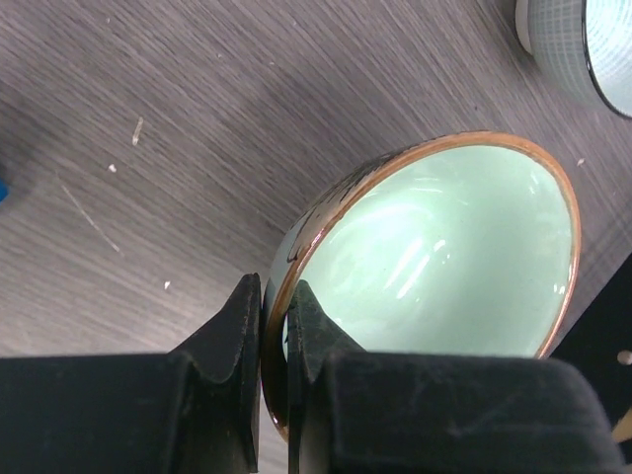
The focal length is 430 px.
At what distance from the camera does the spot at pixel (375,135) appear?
Around 214 millimeters

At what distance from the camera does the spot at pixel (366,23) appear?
Around 196 millimeters

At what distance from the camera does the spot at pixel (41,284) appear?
Around 162 millimeters

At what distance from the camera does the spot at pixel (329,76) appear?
Around 195 millimeters

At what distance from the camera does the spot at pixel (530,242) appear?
Around 162 millimeters

